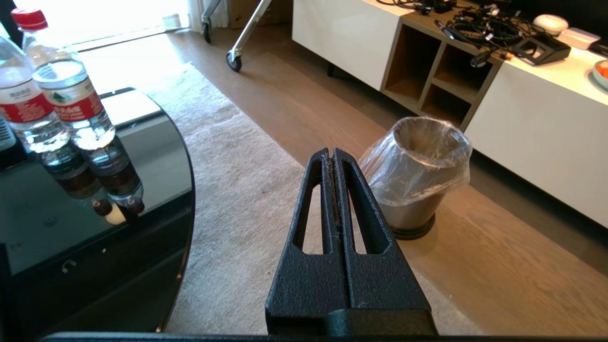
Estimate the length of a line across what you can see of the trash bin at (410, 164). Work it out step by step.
Physical span ≈ 23.5 cm
Edge pixels: (384, 135), (442, 199)
Span in pixels = √((442 - 384)² + (199 - 135)²) = 86 px
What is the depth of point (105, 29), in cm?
178.0
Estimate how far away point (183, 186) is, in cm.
45.9
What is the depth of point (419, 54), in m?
1.26
